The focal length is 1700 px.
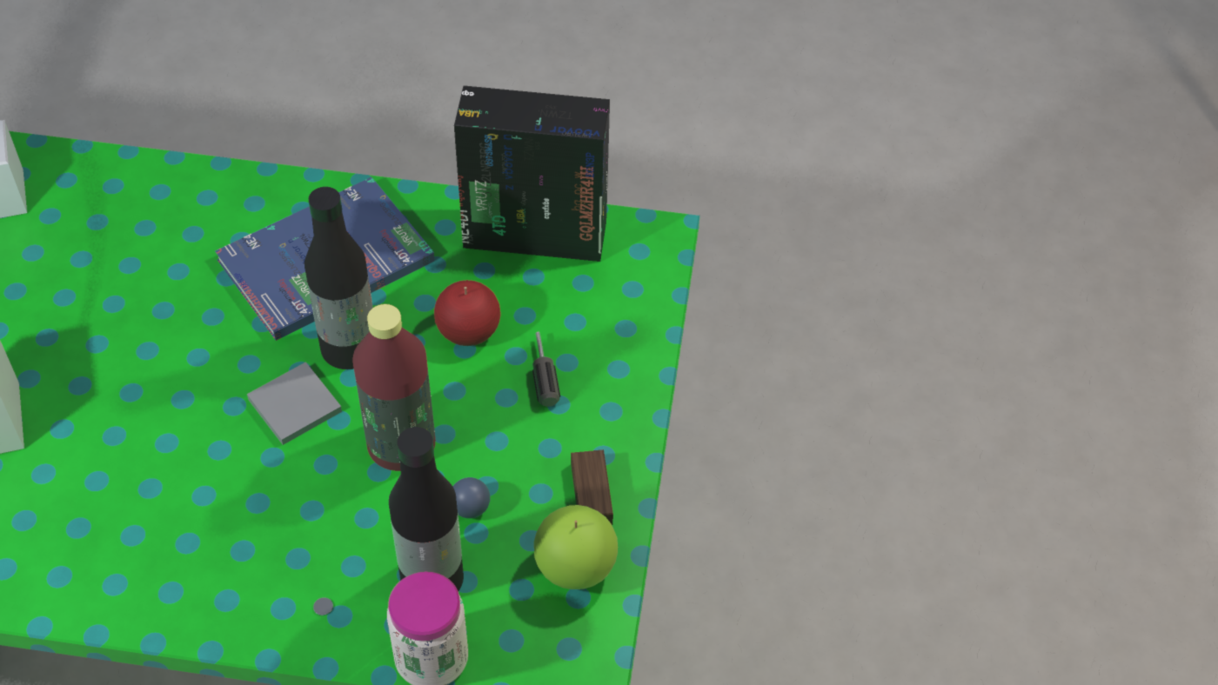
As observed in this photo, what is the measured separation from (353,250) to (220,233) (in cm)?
28.7

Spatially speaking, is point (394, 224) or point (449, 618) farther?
point (394, 224)

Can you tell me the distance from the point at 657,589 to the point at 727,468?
9.20 inches

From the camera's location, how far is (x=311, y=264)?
1.646 metres

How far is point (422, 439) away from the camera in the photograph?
56.30 inches

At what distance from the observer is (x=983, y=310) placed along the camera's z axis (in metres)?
2.742

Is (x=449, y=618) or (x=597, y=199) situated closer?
(x=449, y=618)

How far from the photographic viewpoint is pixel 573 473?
1.662 m

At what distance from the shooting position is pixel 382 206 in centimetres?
187.5

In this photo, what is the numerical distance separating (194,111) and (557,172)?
1.421m

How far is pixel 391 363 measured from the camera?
1.561m

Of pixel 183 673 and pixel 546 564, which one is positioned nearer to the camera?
pixel 546 564

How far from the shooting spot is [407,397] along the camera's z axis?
1.592 m

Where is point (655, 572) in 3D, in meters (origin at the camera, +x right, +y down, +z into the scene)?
(0.067, 0.331, 2.438)

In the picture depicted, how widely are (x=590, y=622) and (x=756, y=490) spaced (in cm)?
96.9

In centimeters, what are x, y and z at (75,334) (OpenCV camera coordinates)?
(-55.9, -0.9, 177.9)

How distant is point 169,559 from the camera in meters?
1.618
